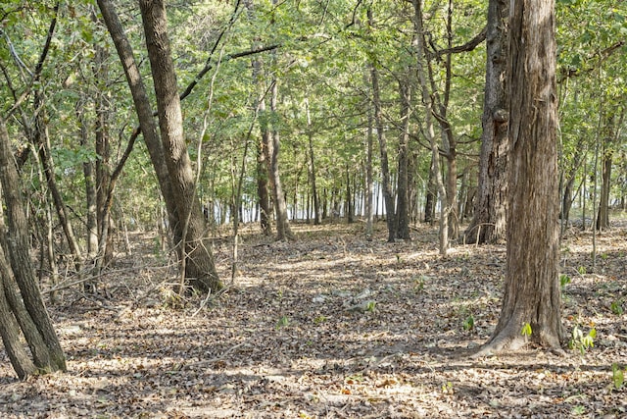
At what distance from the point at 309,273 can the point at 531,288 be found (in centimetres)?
685

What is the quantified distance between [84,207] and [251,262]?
7883 mm

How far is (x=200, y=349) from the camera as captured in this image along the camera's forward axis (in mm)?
6758

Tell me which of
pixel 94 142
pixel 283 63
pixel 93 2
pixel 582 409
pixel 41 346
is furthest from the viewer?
pixel 94 142

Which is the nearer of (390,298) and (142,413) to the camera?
(142,413)

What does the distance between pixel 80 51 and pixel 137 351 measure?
16.0 ft

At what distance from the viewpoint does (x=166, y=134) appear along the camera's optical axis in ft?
27.7

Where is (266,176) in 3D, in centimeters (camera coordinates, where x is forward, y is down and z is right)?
(1967, -135, -189)

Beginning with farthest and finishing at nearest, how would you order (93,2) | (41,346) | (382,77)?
(382,77) → (93,2) → (41,346)

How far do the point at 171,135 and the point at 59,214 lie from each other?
2721mm

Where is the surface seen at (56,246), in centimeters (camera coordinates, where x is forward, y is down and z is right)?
(1138, 87, -603)

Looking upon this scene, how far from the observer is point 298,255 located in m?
14.4

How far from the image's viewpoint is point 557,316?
16.9ft

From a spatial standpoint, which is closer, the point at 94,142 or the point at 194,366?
the point at 194,366

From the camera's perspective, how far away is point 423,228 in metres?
21.8

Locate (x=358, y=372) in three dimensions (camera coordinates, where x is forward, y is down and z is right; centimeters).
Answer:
(534, 179, 49)

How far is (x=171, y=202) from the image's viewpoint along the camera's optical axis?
8.81 metres

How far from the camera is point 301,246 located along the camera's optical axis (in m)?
16.2

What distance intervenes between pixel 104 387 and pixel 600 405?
500 centimetres

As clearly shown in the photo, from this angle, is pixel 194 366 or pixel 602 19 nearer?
pixel 194 366

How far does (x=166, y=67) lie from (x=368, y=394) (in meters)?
6.29

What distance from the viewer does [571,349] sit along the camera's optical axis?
5.11 m

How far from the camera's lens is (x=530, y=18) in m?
4.77
